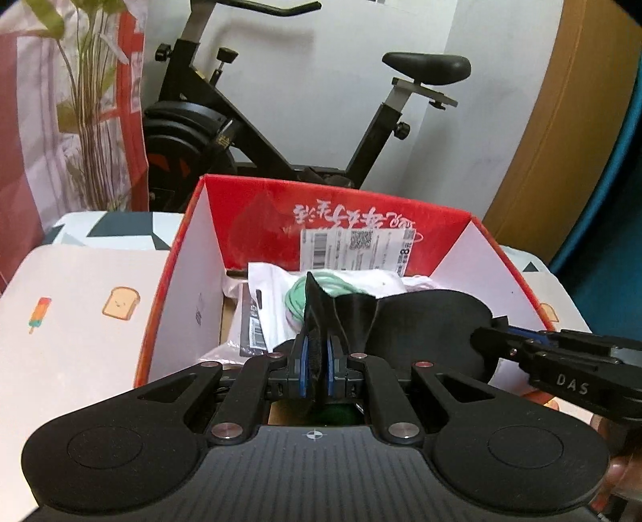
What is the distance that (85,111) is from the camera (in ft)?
1.116

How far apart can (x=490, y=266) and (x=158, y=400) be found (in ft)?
1.021

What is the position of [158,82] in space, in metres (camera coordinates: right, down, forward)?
(-0.440, -0.524, 0.636)

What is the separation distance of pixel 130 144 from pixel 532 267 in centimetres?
91.7

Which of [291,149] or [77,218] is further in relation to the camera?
[291,149]

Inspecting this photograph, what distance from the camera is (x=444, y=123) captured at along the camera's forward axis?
859 mm

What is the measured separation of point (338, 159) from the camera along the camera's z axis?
3.520ft

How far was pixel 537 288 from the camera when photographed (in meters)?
0.457

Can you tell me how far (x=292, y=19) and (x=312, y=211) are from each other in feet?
2.851

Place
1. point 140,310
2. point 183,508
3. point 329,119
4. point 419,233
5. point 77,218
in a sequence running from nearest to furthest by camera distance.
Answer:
point 183,508 < point 140,310 < point 419,233 < point 77,218 < point 329,119

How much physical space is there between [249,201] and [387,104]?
633 mm

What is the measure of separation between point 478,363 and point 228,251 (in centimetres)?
25.5

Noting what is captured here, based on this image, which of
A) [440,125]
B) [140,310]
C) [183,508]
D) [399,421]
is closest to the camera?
[183,508]

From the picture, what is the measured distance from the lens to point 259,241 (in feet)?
0.995

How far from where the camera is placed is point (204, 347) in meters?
0.211

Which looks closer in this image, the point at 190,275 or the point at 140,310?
the point at 190,275

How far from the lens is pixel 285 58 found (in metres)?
0.807

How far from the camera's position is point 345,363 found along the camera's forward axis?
10.2 cm

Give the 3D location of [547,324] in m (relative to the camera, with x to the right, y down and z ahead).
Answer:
(0.203, 0.048, 0.201)

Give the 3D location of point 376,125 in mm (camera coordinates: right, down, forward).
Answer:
(170, -394, 744)

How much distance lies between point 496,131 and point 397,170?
0.549 m

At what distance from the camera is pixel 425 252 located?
339 mm

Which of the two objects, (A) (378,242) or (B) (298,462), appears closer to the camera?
(B) (298,462)
